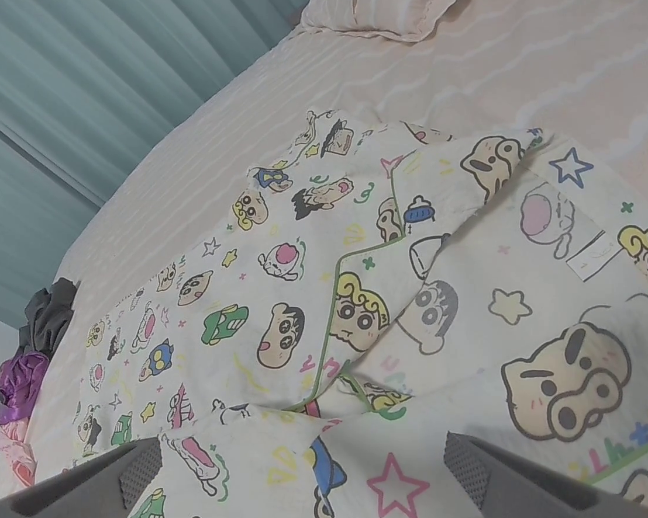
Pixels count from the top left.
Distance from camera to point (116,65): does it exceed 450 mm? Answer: yep
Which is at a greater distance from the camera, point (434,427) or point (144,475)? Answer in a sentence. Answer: In terms of distance to the camera, between point (434,427) and point (144,475) the larger belongs to point (434,427).
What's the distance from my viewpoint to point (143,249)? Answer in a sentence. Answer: As far as I can tell, point (143,249) is 503 mm from the camera.
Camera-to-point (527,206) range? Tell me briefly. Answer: The range from the camera to point (527,206) is 174 mm.
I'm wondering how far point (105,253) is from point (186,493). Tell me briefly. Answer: From point (186,493) to point (105,253) it is 745 mm.
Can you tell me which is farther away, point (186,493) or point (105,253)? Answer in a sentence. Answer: Of point (186,493) and point (105,253), the one farther from the camera is point (105,253).
